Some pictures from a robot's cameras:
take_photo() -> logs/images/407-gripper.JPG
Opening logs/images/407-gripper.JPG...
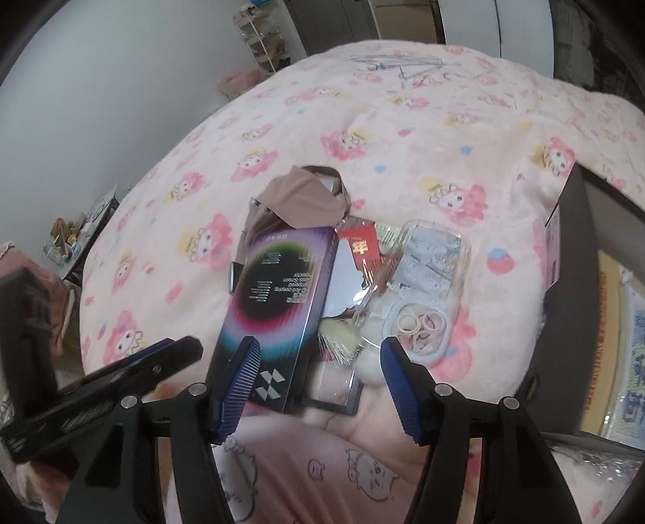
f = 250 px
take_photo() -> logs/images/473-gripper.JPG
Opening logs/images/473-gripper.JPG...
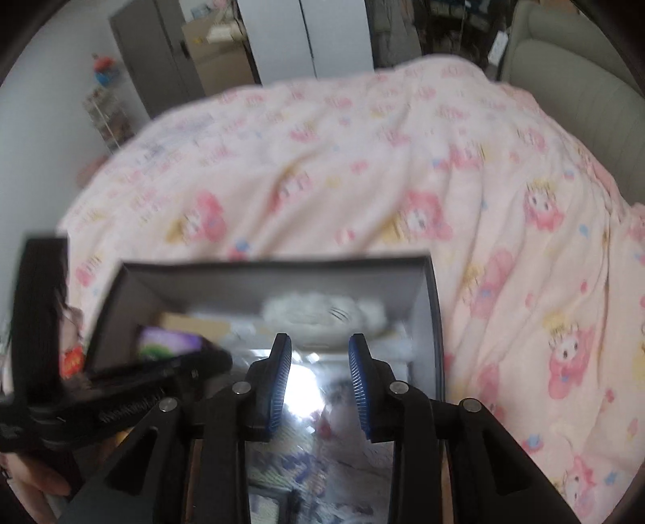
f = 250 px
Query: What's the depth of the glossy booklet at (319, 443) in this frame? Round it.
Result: 15 cm.
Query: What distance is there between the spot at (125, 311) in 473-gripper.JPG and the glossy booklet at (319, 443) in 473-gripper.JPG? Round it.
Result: 23 cm.
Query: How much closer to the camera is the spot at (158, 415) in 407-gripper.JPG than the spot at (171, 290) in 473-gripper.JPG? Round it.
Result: 17 cm.
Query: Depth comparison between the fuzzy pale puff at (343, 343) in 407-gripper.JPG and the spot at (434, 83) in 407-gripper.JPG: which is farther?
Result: The spot at (434, 83) in 407-gripper.JPG.
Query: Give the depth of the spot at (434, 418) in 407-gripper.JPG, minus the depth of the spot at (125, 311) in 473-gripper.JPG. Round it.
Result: -14 cm.
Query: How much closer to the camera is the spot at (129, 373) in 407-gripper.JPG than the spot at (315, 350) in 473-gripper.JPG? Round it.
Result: 10 cm.
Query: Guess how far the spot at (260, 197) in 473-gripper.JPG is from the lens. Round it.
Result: 31 cm.
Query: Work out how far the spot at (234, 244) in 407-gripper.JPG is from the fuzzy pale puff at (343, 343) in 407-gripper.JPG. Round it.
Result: 19 cm.
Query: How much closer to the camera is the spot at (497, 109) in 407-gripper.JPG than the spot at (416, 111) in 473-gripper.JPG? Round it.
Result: 11 cm.
